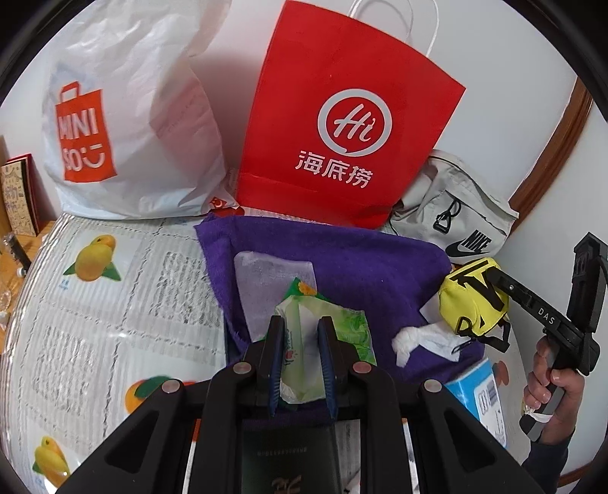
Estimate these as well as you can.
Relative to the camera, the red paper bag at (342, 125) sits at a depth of 8.7 in.
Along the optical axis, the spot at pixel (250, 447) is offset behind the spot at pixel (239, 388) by 1.5 in.
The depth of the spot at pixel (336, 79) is 7.0 in.
